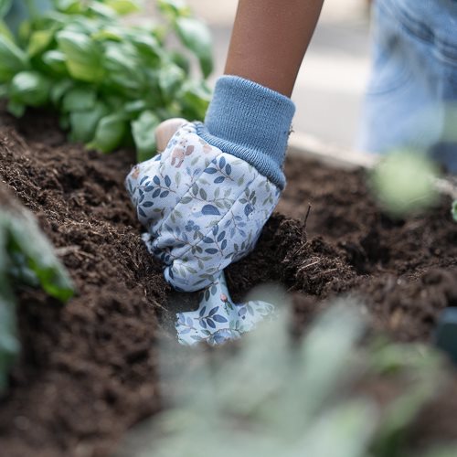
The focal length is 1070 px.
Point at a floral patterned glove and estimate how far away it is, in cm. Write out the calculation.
Position in the image: (214, 184)
Opposite edges: (166, 279), (263, 87)
Apparent size = sqrt((263 - 166)**2 + (279 - 87)**2) = 215 px
Real size ~ 14.7 cm
Distance = focal length * real size / apparent size = 1070 * 14.7 / 215 = 73.2 cm
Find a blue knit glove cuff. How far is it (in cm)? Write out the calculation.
Position in the image: (249, 124)
Opposite edges: (217, 81), (284, 185)
Apparent size = sqrt((284 - 217)**2 + (185 - 81)**2) = 124 px
Real size ~ 8.6 cm
Distance = focal length * real size / apparent size = 1070 * 8.6 / 124 = 74.2 cm
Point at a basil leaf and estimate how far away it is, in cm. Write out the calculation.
Position in the image: (196, 41)
Opposite edges: (184, 17), (211, 70)
Apparent size = sqrt((211 - 184)**2 + (70 - 17)**2) = 59 px
Real size ~ 5.7 cm
Distance = focal length * real size / apparent size = 1070 * 5.7 / 59 = 103.4 cm
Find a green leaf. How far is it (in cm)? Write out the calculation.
Position in the image: (39, 257)
Opposite edges: (14, 218), (68, 299)
Apparent size = sqrt((68 - 14)**2 + (299 - 218)**2) = 97 px
Real size ~ 5.3 cm
Distance = focal length * real size / apparent size = 1070 * 5.3 / 97 = 58.5 cm
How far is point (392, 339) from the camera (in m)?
0.589
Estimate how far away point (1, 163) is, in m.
0.754
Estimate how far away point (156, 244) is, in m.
0.745
